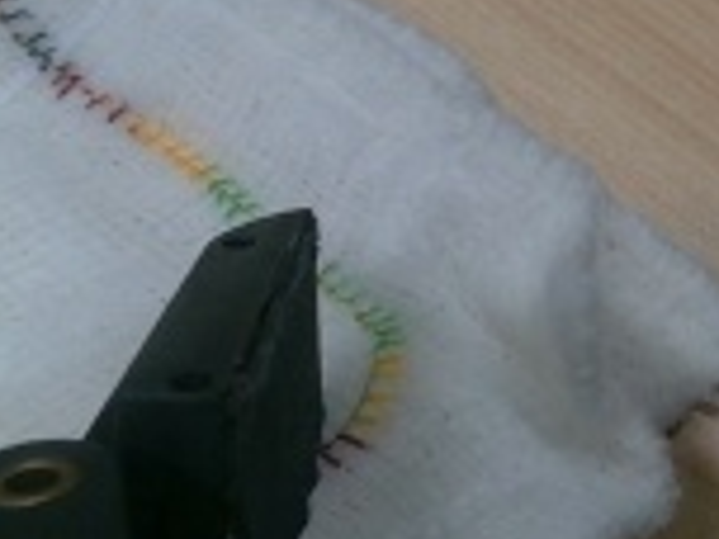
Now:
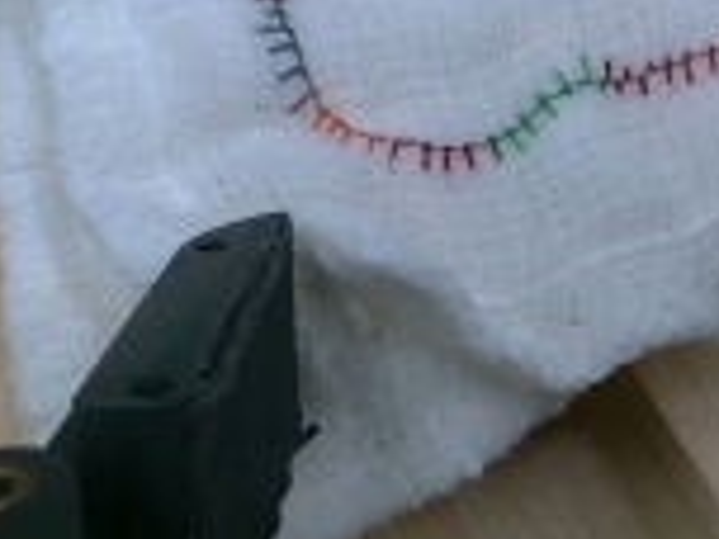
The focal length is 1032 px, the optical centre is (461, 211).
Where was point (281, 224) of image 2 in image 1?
on the gripper
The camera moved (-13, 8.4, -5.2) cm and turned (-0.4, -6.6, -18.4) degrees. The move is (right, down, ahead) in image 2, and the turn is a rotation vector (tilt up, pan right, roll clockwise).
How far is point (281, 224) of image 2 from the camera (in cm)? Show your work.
Match in image 1: it moves with the camera, so can't triangulate
Depth ≈ 8.9 cm
